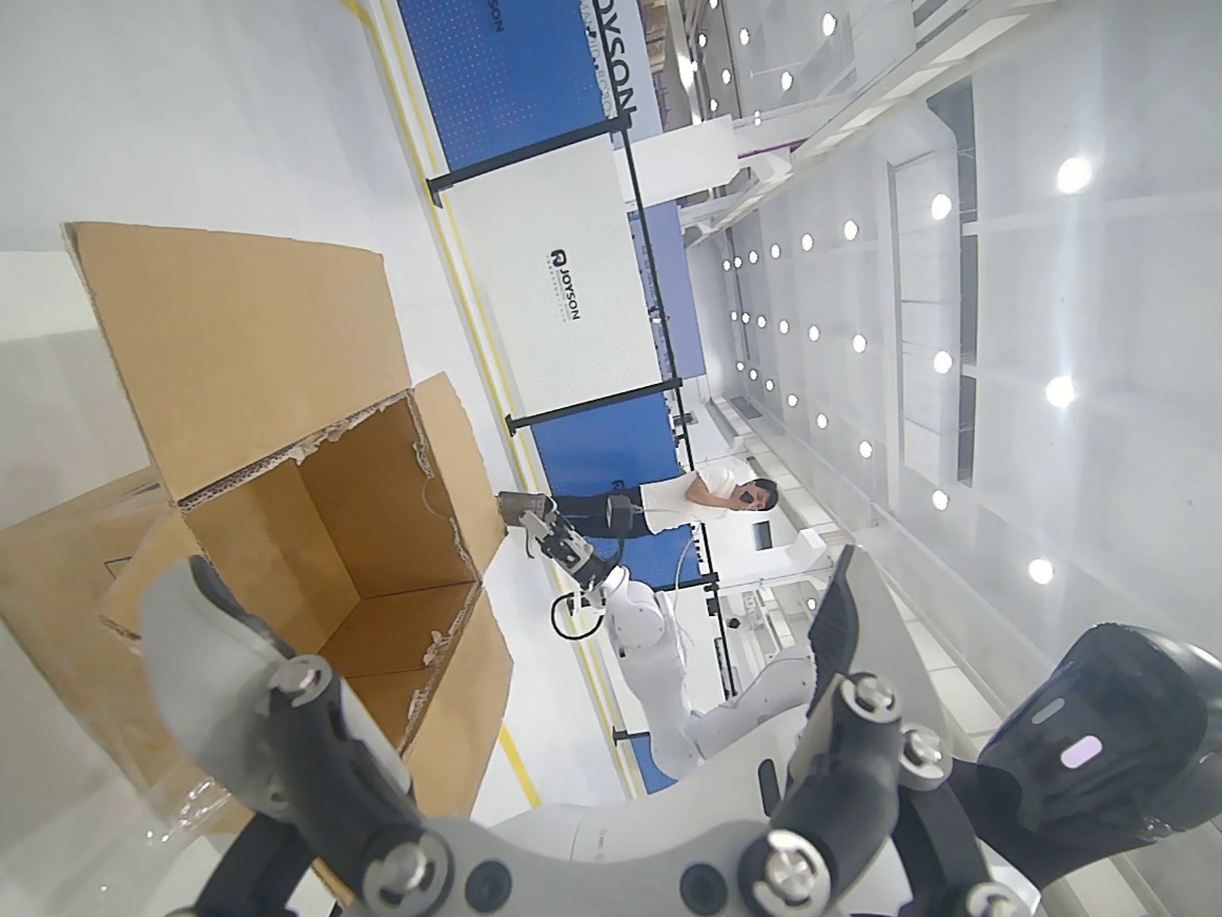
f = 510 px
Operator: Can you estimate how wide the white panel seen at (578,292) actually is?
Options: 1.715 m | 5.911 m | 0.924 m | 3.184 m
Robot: 0.924 m
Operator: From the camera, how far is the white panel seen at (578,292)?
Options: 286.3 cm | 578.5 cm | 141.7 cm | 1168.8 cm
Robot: 286.3 cm
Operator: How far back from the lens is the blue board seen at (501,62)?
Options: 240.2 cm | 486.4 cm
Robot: 240.2 cm
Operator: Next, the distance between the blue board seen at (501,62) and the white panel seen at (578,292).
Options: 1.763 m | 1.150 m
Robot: 1.150 m
